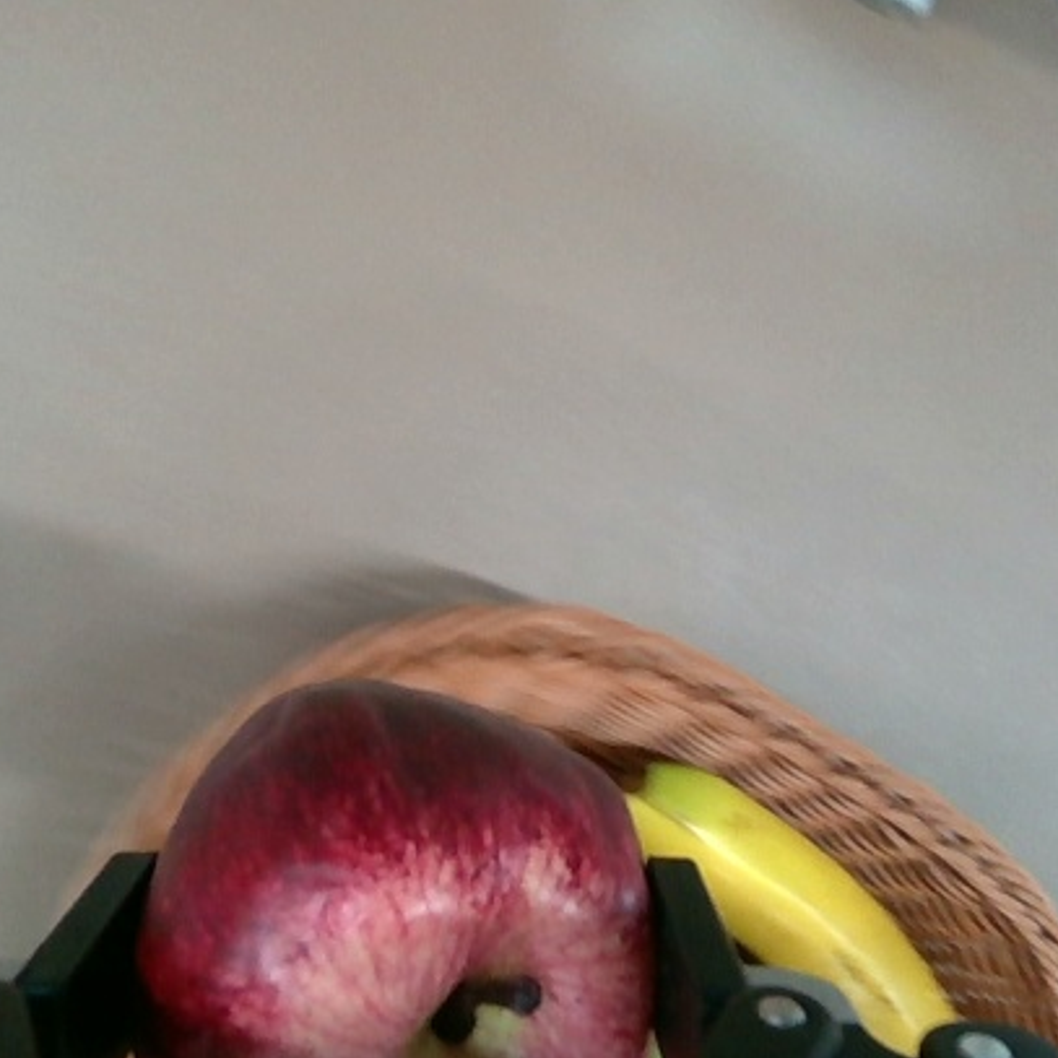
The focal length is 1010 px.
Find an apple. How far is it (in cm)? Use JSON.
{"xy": [396, 947], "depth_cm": 11.5}
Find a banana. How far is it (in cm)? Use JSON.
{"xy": [783, 895], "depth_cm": 29.9}
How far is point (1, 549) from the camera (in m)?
0.302
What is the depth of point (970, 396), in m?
0.371
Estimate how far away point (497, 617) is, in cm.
26.6
